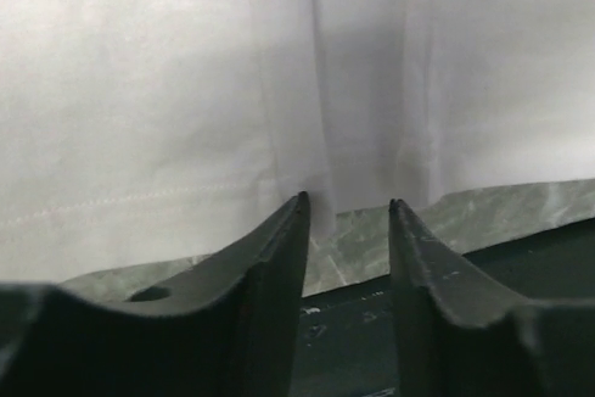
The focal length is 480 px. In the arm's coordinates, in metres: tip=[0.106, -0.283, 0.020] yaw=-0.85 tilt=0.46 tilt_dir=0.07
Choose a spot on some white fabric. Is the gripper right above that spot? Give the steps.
White fabric: pixel (218, 38)
Where the gripper would land: (338, 185)
Gap right in the image: about -0.031 m
Gap up in the image: about 0.053 m
Image right, in the arm's axes = (cos(yaw), sin(yaw)) = (cos(-0.85), sin(-0.85)) = (0.660, -0.751)
Image up, in the arm's axes = (-sin(yaw), cos(yaw)) = (0.751, 0.660)
Move = gap right * image right + gap up * image up = -0.031 * (0.660, -0.751) + 0.053 * (0.751, 0.660) = (0.019, 0.058) m
New position = tip + move = (0.106, -0.283) + (0.019, 0.058) = (0.125, -0.225) m
Length of the move = sqrt(0.019^2 + 0.058^2) = 0.061 m
Lined up (within 0.02 m)? 0.061 >= 0.02, so no
